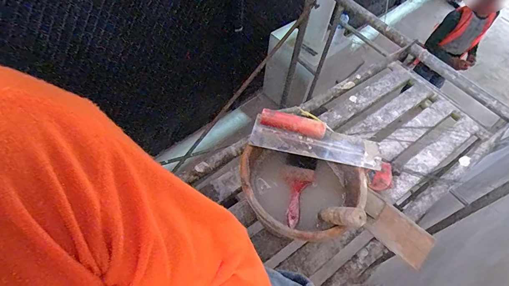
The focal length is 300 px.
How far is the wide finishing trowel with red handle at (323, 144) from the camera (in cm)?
67.5
